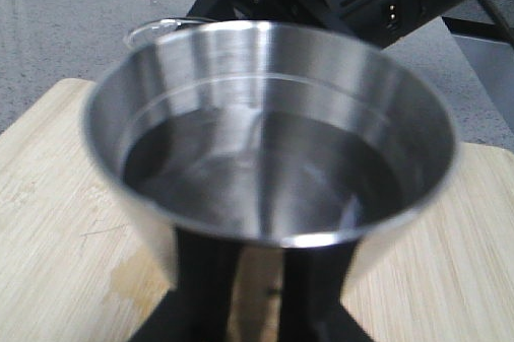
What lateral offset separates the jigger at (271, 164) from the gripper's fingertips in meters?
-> Right 0.004 metres
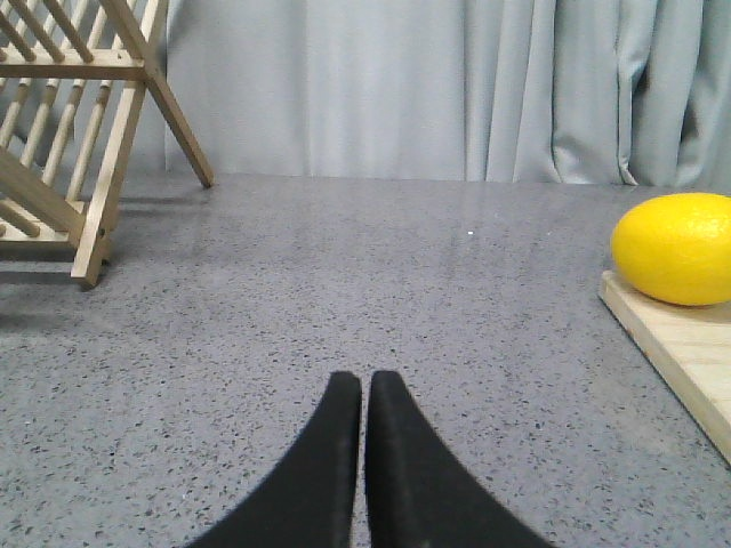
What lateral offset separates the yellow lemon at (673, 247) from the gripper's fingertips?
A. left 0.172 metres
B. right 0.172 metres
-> B
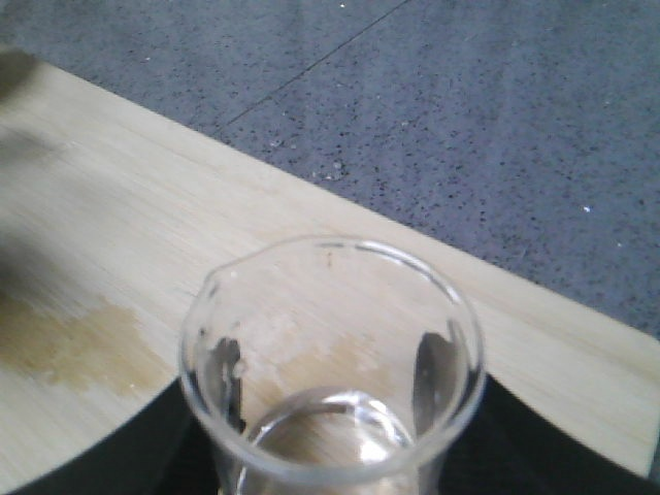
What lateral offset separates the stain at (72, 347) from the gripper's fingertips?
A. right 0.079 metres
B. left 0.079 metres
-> B
